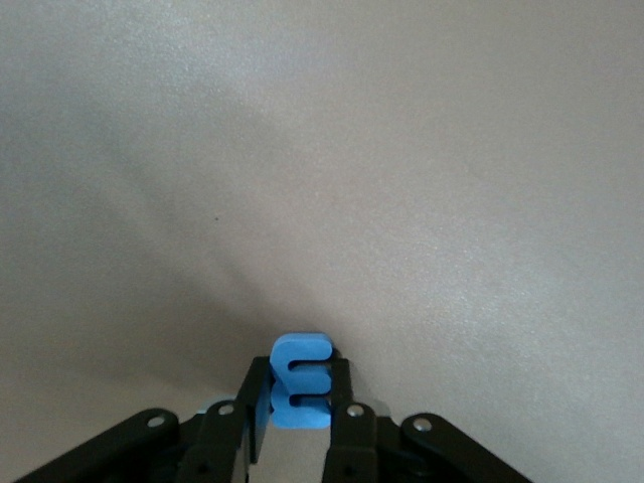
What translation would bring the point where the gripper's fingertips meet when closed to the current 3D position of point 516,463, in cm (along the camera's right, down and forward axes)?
(9.4, 3.2, 0.4)

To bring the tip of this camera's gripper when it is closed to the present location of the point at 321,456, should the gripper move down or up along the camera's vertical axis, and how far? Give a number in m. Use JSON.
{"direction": "down", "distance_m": 0.026}

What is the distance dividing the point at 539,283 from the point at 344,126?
0.103 metres

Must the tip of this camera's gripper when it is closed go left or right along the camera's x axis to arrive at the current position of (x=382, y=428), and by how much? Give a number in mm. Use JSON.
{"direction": "right", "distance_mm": 28}

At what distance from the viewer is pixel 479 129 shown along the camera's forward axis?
154 millimetres

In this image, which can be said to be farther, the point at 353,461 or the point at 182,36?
the point at 182,36

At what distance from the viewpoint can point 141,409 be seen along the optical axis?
6.09 inches

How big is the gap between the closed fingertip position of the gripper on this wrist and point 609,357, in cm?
13.3

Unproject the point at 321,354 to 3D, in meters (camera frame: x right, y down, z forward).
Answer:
(-0.001, 0.041, 0.148)

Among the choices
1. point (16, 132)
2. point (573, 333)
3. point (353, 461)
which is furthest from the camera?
point (573, 333)

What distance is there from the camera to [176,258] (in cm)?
15.0

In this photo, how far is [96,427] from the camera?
154mm

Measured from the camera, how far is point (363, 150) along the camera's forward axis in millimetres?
152

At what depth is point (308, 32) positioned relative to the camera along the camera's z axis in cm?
14.7

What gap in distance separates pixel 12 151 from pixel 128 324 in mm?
77

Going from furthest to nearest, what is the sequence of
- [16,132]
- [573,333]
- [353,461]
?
[573,333] > [16,132] > [353,461]

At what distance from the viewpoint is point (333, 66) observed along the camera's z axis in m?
0.148

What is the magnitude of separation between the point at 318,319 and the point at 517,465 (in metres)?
0.109

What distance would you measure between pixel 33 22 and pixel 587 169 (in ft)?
0.718

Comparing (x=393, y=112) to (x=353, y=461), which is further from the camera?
(x=393, y=112)

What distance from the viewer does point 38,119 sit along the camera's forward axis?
0.143m

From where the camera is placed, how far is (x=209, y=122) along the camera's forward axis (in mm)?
147

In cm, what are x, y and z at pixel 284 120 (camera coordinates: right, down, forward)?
(-1.6, -4.8, 14.9)

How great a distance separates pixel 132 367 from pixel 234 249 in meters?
0.062

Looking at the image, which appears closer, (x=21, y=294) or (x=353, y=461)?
(x=353, y=461)

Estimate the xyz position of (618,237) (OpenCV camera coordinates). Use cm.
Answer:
(12.3, -0.3, 16.2)

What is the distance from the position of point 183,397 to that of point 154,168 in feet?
0.298
